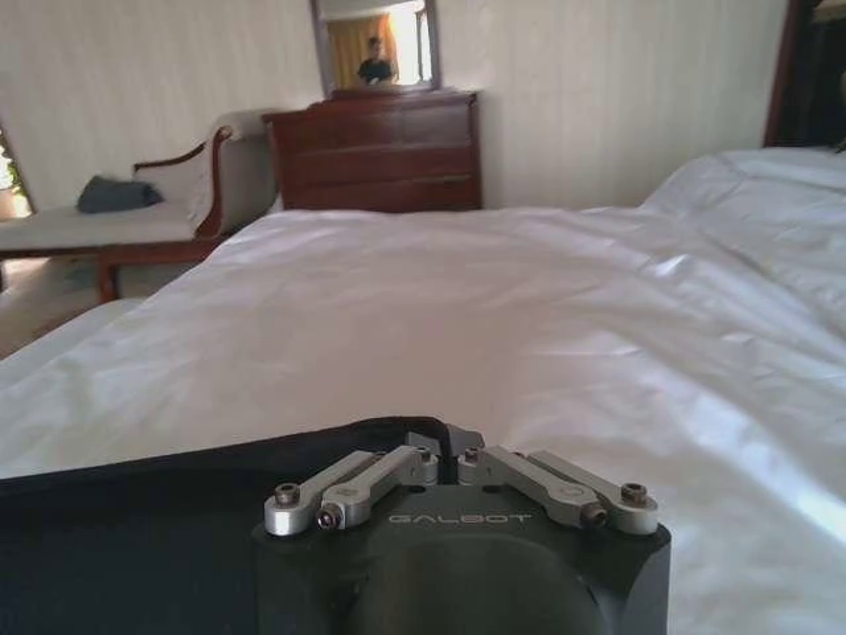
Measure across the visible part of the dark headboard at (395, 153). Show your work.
Real size ≈ 112.4 cm
Edge pixels: (274, 159), (478, 149)
Size in the image = √((478 - 274)² + (159 - 149)²) = 204 px
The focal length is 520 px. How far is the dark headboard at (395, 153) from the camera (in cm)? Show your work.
Distance = focal length × real size / size in the image = 520 × 112.4 / 204 = 286.5 cm
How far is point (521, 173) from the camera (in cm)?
318.4
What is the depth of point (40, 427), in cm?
58.8
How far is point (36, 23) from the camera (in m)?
3.236
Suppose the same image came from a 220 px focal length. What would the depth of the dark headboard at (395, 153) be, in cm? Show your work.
Distance = focal length × real size / size in the image = 220 × 112.4 / 204 = 121.2 cm
